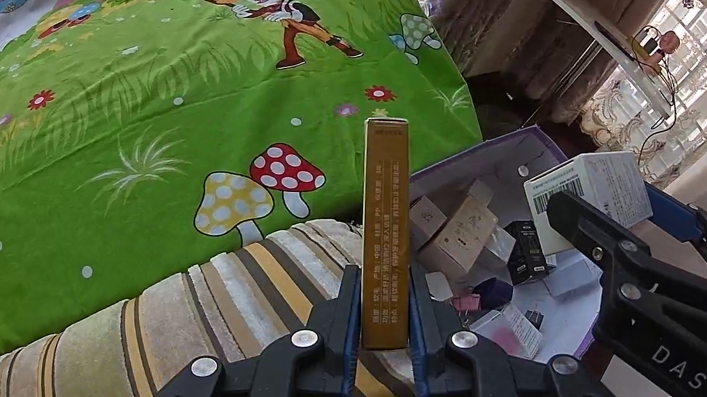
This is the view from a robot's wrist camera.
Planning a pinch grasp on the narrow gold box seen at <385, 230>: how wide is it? 1.5 cm
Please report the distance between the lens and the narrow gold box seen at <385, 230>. 10.7 cm
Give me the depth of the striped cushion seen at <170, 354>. 11.5 cm
